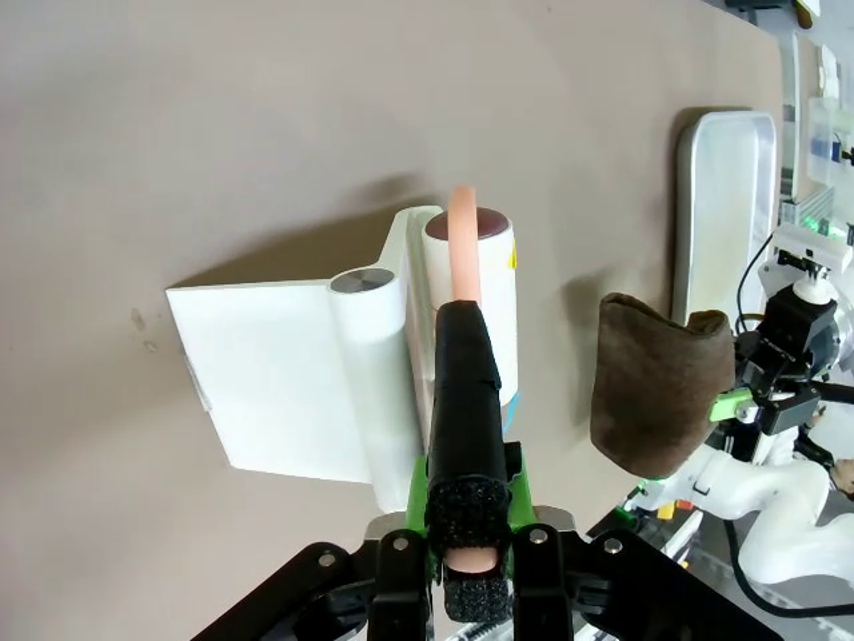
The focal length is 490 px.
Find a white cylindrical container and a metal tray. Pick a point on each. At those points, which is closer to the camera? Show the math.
White cylindrical container: pixel (368, 303), depth ≈ 15.8 cm
Metal tray: pixel (727, 152), depth ≈ 46.8 cm
Depths: 15.8 < 46.8
Closer: white cylindrical container
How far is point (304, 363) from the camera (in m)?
0.19
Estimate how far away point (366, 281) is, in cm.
16.2
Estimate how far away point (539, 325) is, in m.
0.35
